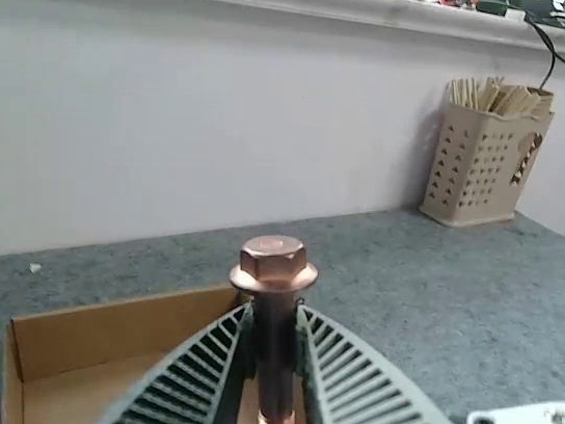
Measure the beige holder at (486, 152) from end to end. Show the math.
Actual size ~ 15.4 cm
Edges: (469, 225), (499, 115)
Apparent size = sqrt((499 - 469)**2 + (225 - 115)**2) = 114 px
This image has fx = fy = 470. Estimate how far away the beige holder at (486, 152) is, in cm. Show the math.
Depth = focal length * actual size / apparent size = 470 * 15.4 / 114 = 63.5 cm
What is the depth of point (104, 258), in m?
0.466
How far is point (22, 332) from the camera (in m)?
0.302
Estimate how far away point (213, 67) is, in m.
0.460
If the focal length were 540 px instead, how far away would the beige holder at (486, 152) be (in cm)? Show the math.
Depth = focal length * actual size / apparent size = 540 * 15.4 / 114 = 72.9 cm
